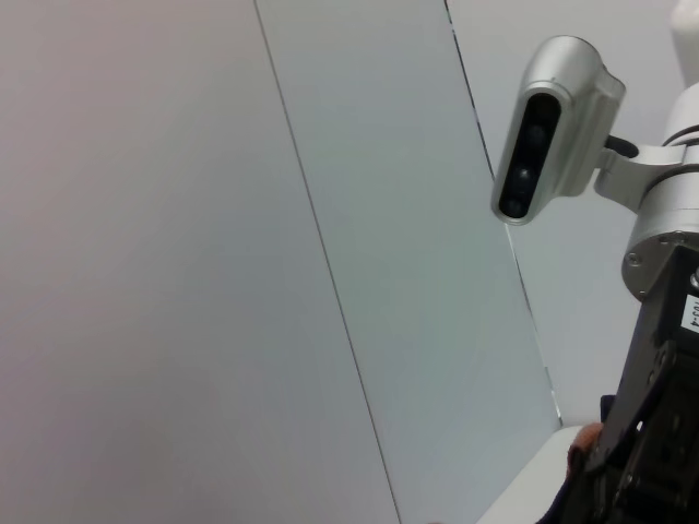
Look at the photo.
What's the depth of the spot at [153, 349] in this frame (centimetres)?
47.5 centimetres or so.
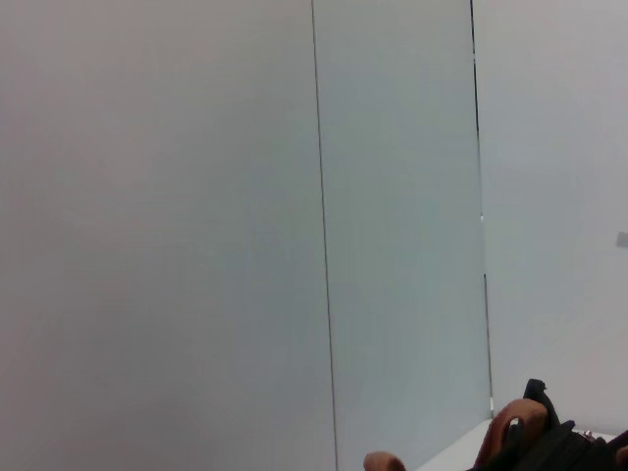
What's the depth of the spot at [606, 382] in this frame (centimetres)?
84.8 centimetres or so.
